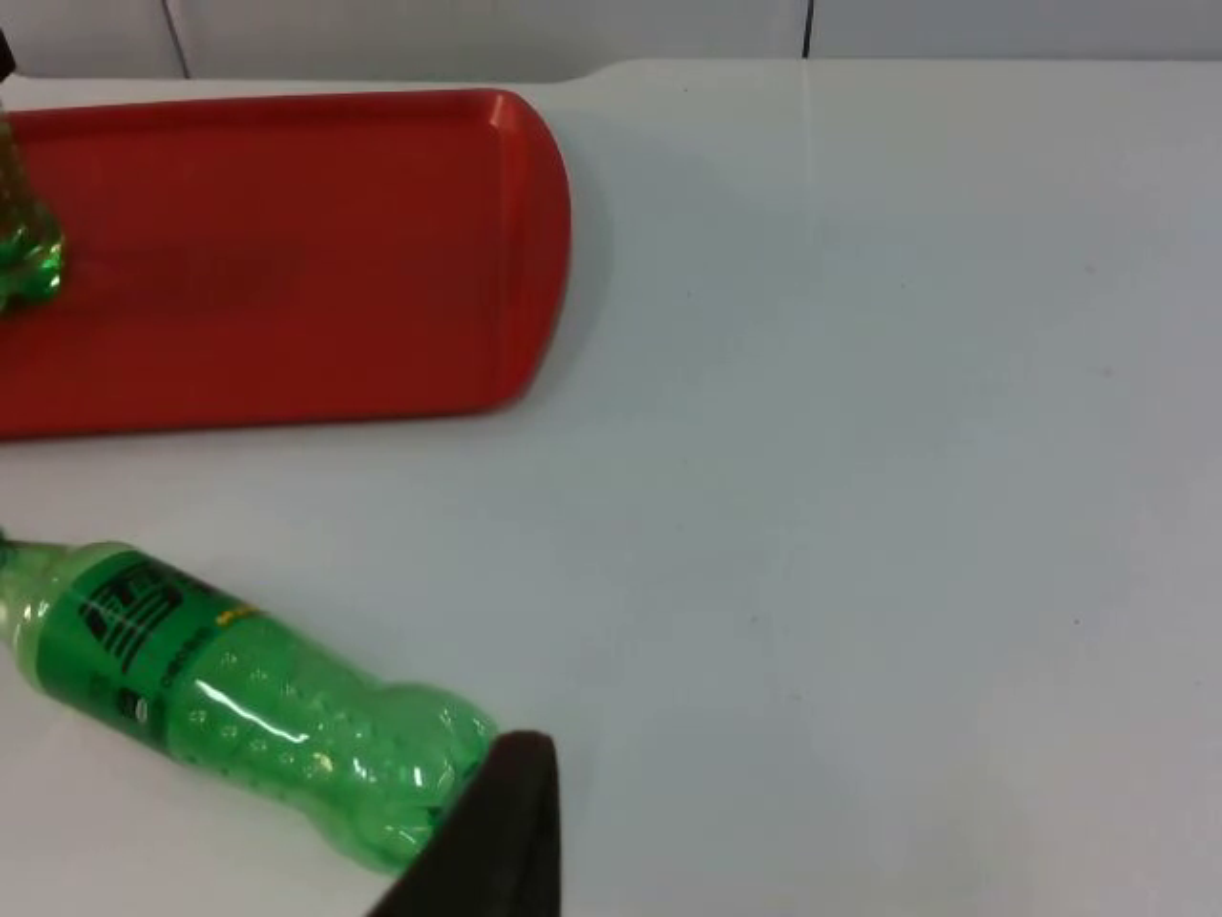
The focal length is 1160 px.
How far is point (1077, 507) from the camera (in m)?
0.49
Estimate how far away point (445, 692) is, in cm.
40.3
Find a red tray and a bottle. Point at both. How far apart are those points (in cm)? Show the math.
Red tray: pixel (302, 258), depth ≈ 61.1 cm
Bottle: pixel (107, 629), depth ≈ 39.7 cm
Offset in the image plane ≈ 16.9 cm
Depth offset = 61.1 - 39.7 = 21.4 cm
Distance = √(offset in the image plane² + depth offset²) = √(16.9² + 21.4²) = 27.3 cm
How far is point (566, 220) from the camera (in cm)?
59.9
